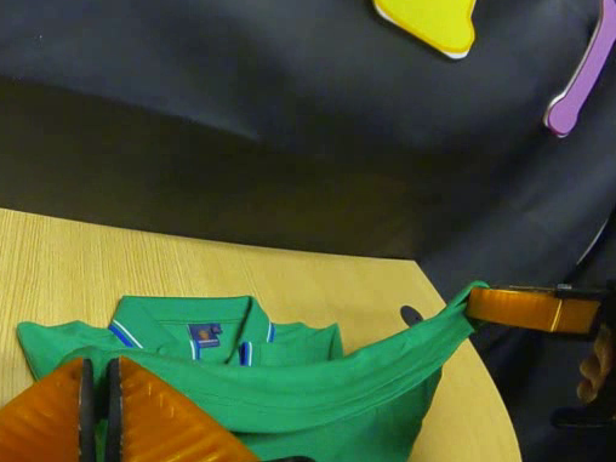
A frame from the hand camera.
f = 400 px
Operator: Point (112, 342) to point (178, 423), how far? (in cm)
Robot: 20.3 centimetres
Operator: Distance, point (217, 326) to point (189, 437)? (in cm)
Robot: 26.3 centimetres
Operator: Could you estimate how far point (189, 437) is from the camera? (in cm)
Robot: 9.0 centimetres
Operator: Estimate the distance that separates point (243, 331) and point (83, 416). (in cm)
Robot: 26.8 centimetres
